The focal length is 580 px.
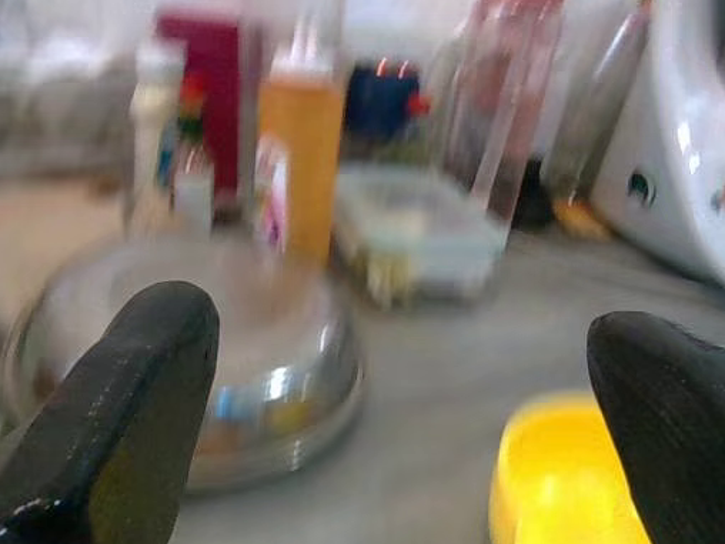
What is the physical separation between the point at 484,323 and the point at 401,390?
0.108 meters

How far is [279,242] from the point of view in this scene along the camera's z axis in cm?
37.8

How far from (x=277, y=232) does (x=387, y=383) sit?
0.119 m

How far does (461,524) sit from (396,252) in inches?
6.94

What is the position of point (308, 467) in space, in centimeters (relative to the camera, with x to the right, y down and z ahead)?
(-2.7, 9.9, 29.2)

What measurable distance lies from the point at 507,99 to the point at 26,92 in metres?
0.371

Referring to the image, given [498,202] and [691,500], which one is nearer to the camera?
[691,500]

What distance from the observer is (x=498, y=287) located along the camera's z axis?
19.00 inches

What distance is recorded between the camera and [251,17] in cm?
43.0

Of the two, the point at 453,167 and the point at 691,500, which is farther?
the point at 453,167

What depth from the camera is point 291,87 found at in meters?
0.341

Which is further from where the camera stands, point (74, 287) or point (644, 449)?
point (74, 287)

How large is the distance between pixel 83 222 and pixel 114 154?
11.0 centimetres

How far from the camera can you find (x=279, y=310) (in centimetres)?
30.2

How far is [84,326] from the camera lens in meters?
0.261

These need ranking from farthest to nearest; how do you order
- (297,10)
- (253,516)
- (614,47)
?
1. (614,47)
2. (297,10)
3. (253,516)

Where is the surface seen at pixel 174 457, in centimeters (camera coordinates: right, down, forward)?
(-2.6, 2.6, 8.0)

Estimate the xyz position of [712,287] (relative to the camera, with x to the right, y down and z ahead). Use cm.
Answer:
(32.6, 1.5, 53.6)

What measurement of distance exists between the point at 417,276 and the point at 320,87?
0.441ft

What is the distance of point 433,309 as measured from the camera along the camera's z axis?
43.6 cm

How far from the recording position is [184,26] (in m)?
0.481

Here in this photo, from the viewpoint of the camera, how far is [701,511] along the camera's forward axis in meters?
0.070

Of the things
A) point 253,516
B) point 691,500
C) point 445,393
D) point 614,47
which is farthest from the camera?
point 614,47
